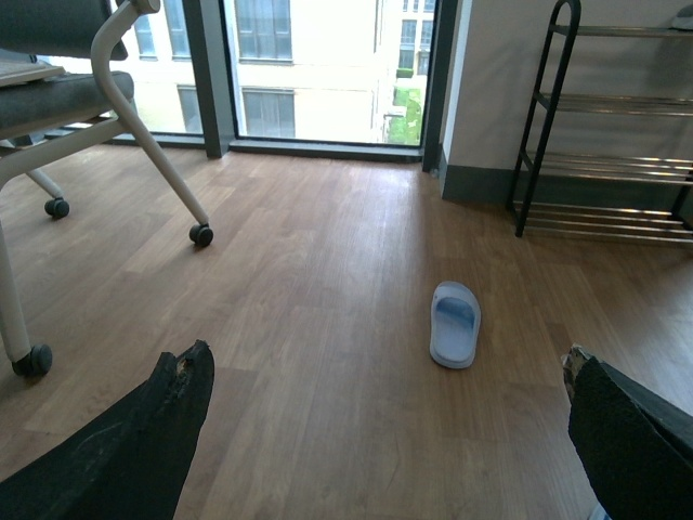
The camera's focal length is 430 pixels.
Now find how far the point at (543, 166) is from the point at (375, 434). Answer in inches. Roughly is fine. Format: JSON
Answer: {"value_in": 40}
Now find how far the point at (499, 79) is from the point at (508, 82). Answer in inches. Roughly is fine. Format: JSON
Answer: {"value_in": 1}
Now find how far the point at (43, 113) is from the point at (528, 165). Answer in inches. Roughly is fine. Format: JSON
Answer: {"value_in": 45}
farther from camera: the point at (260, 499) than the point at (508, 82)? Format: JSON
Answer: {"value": false}
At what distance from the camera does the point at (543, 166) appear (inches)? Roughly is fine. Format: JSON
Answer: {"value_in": 51}
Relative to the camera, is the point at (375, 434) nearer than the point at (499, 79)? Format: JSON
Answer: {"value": true}
